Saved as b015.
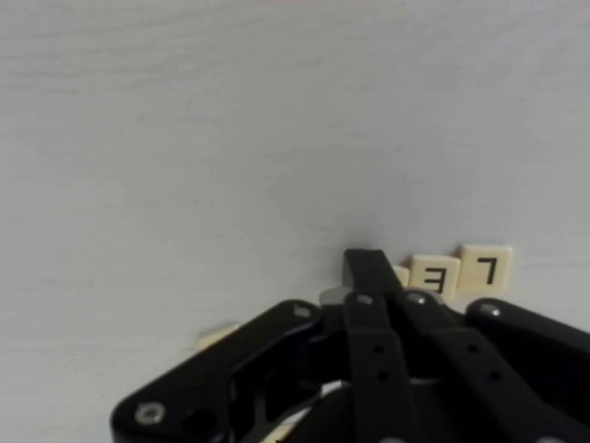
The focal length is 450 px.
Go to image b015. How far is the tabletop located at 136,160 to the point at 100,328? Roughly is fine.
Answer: Around 75 mm
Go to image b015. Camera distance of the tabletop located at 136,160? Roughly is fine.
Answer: Around 159 mm
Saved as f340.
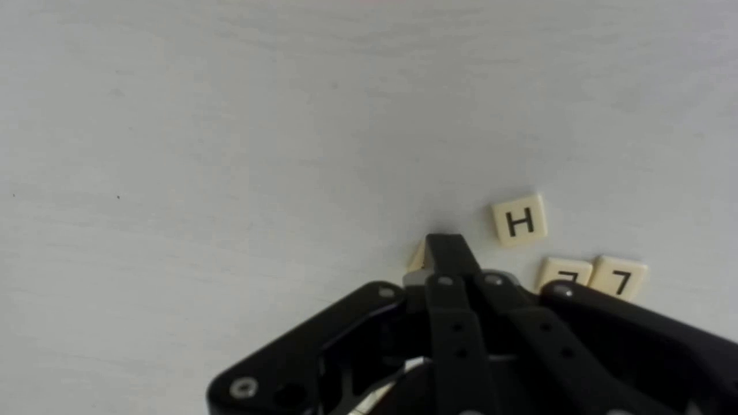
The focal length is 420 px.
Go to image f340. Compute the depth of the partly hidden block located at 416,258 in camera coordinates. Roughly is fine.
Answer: Around 178 mm
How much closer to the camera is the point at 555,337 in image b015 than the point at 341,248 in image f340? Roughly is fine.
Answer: 70 mm
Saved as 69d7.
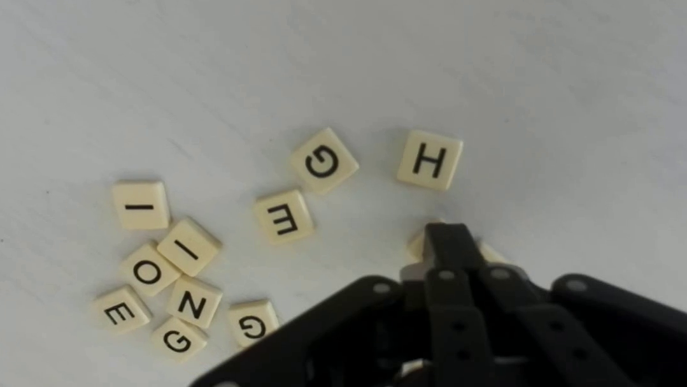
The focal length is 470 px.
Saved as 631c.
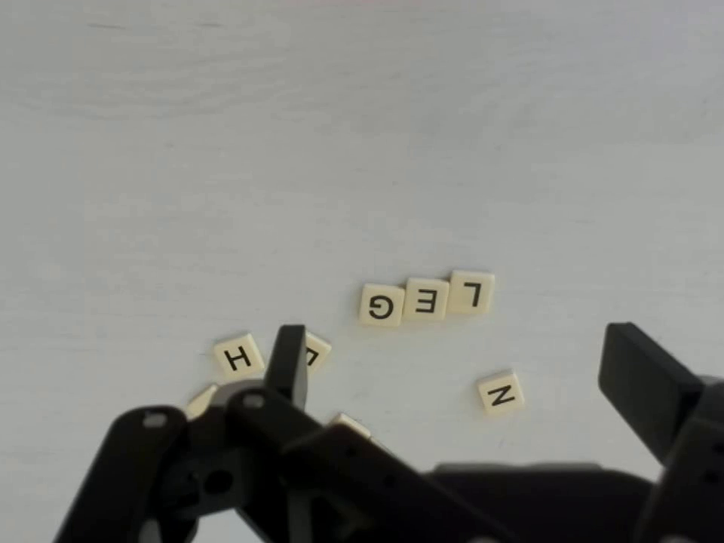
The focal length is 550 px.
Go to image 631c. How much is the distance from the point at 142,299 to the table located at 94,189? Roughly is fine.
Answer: Around 51 mm
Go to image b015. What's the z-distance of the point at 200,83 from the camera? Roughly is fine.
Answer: Around 150 mm
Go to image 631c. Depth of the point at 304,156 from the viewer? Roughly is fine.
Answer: Around 219 mm
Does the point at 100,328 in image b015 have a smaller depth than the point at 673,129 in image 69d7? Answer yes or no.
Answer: No
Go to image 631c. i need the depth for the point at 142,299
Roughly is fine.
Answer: Around 242 mm
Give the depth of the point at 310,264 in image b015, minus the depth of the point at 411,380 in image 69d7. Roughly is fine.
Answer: 85 mm
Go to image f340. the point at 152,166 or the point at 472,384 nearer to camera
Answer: The point at 472,384
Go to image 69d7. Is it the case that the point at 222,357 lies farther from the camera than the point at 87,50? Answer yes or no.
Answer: Yes
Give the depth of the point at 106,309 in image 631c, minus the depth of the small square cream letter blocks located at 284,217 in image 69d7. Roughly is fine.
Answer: 70 mm
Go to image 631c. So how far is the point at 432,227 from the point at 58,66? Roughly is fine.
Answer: Around 155 mm
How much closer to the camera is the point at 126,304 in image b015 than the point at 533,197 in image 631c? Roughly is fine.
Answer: 47 mm
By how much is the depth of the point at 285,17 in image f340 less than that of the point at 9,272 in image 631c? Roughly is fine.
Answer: 95 mm
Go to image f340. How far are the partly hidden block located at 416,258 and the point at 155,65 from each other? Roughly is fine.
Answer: Around 123 mm
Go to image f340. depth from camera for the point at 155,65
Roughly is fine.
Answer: Around 151 mm
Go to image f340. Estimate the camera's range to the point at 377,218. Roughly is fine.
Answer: Around 172 mm
